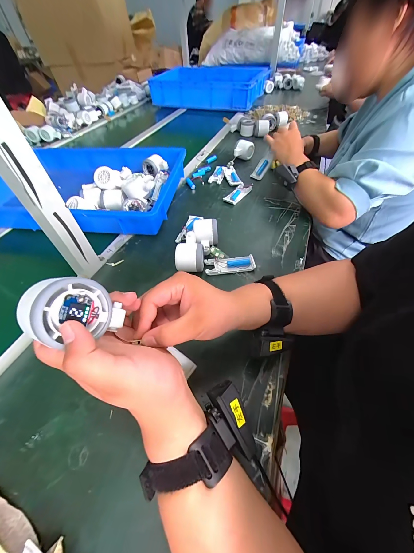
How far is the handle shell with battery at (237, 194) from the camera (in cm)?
64.7
